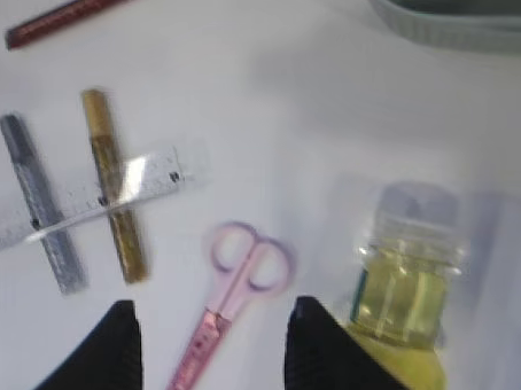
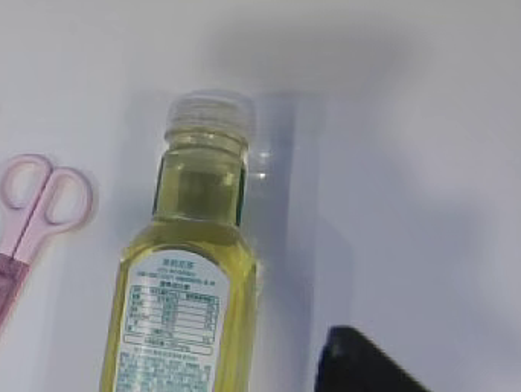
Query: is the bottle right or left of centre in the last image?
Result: left
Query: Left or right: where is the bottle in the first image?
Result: right
